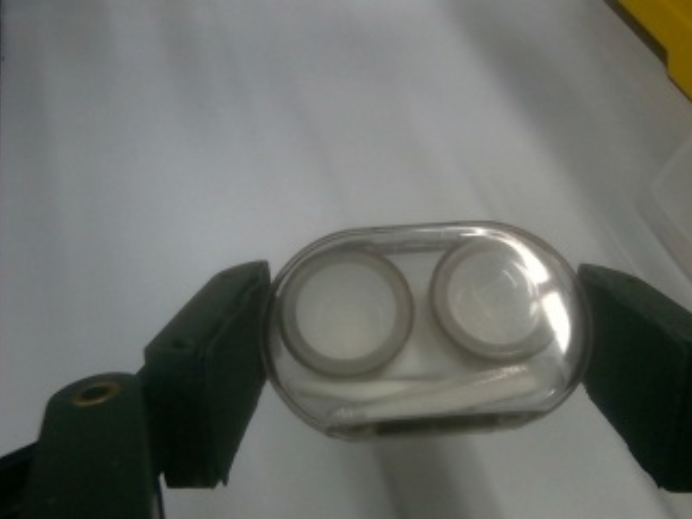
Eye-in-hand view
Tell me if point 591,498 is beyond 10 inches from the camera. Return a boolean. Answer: false
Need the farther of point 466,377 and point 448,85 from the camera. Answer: point 448,85
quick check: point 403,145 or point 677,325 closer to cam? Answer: point 677,325
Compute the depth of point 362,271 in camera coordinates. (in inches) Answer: 3.1 inches
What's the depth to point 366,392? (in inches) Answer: 2.8 inches
